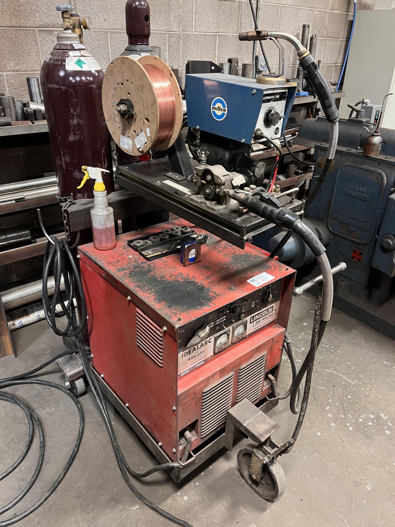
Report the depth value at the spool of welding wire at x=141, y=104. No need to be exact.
About 1.6 metres
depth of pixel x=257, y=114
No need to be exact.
About 1.5 metres
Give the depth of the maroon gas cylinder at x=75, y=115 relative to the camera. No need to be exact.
About 1.8 metres
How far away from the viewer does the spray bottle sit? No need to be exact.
About 1.7 metres
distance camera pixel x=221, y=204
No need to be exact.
About 1.6 metres
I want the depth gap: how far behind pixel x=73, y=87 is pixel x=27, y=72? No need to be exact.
About 0.6 metres
